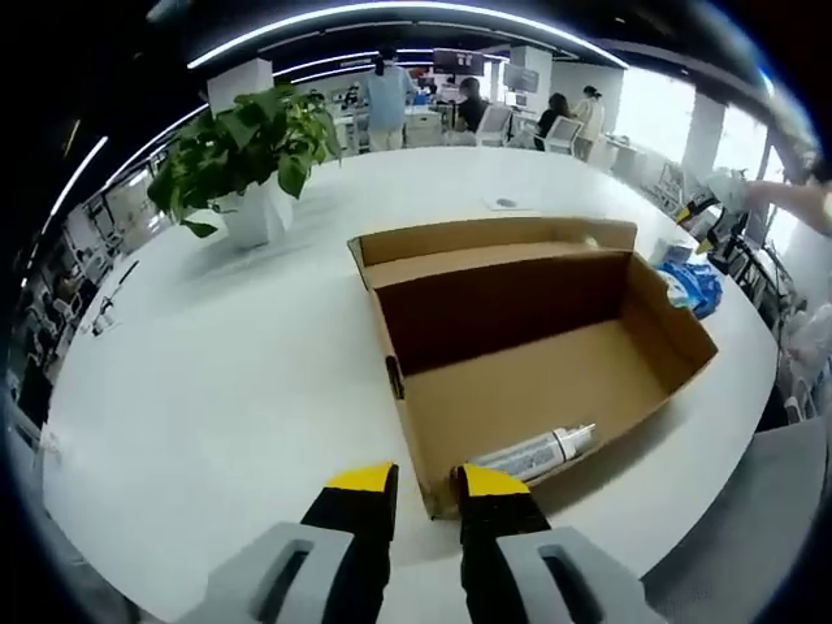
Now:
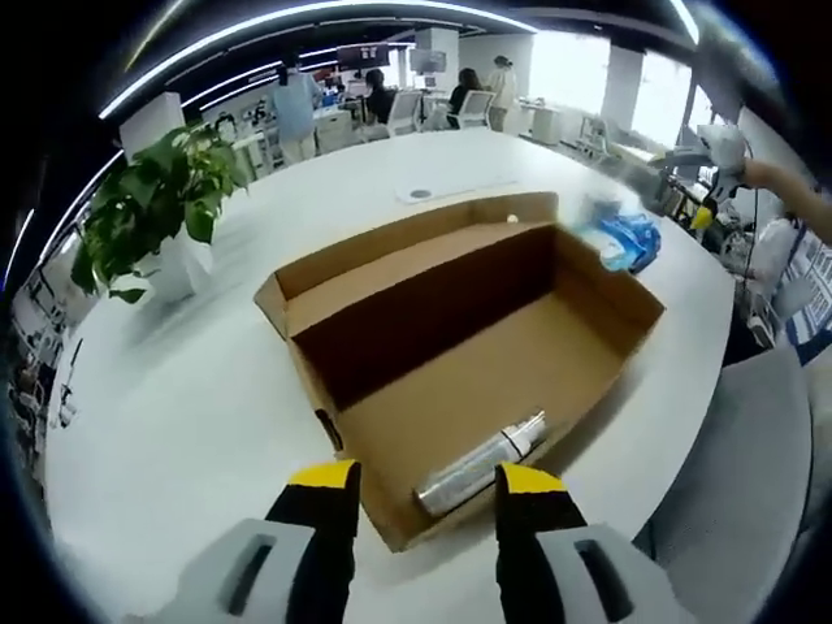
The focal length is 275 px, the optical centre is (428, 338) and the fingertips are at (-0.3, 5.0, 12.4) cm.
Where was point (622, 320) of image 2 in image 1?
[677, 357]
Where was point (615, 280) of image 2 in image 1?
[678, 316]
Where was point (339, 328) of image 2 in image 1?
[417, 296]
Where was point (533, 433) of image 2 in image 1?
[579, 441]
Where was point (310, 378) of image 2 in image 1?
[385, 328]
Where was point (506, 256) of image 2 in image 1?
[580, 274]
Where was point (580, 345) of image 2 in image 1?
[634, 373]
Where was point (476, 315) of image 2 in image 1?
[543, 322]
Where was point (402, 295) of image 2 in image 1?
[481, 283]
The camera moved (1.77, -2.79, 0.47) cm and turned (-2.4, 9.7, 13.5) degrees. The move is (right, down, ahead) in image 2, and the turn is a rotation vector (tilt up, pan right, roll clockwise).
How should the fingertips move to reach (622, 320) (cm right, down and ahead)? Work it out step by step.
In image 1: (677, 357)
Lens distortion: too large to triangulate
Estimated depth: about 24.2 cm
Right of the camera: about 20.8 cm
Down from the camera: about -1.9 cm
From the fingertips = (right, down, depth) - fingertips = (20.8, -1.9, 24.2) - (-0.3, 5.0, 12.4) = (21.1, -6.9, 11.8) cm
Between the fingers? no
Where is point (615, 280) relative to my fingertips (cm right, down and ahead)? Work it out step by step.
In image 1: (678, 316)
Lens distortion: too large to triangulate
Estimated depth: about 22.8 cm
Right of the camera: about 19.0 cm
Down from the camera: about -5.9 cm
From the fingertips = (right, down, depth) - fingertips = (19.0, -5.9, 22.8) - (-0.3, 5.0, 12.4) = (19.3, -10.9, 10.4) cm
Between the fingers? no
